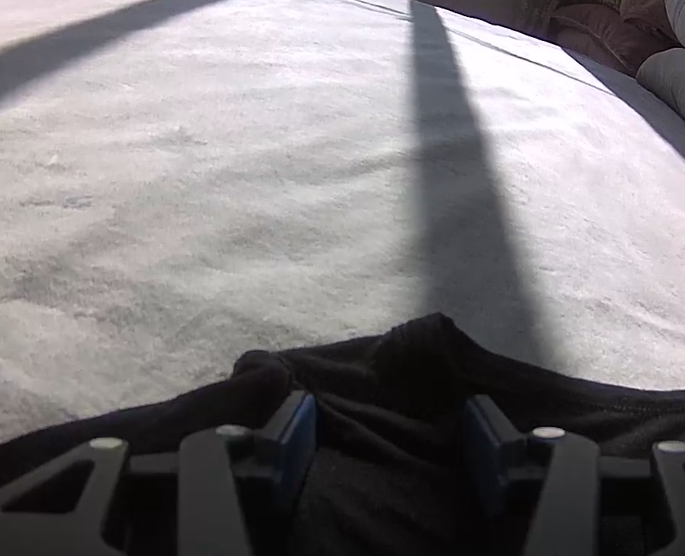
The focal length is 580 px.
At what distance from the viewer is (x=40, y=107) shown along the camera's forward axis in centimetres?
27.8

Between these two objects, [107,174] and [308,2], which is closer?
[107,174]

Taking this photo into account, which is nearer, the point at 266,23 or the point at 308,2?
the point at 266,23

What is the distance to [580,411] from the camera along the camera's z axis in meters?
0.18

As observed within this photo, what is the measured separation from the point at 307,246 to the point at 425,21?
76.0 centimetres

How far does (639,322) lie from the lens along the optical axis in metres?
0.26

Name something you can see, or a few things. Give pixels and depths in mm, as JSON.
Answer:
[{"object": "grey bed", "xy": [160, 191], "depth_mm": 240}, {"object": "black garment", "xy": [662, 422], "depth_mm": 178}]

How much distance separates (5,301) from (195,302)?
6.5cm

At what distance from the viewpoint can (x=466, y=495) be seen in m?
0.14

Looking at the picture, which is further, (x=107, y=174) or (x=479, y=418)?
(x=107, y=174)

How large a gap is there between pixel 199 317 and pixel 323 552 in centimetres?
8.9

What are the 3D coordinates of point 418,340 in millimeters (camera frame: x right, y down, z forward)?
(23, 19, 172)

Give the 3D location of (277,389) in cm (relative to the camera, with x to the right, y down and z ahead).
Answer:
(-1.7, 2.9, 15.0)

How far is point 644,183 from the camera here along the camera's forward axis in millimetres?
465

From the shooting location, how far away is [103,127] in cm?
27.7

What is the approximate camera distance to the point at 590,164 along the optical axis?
456 mm

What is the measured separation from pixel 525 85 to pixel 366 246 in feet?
1.66

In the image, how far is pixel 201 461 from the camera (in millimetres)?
89
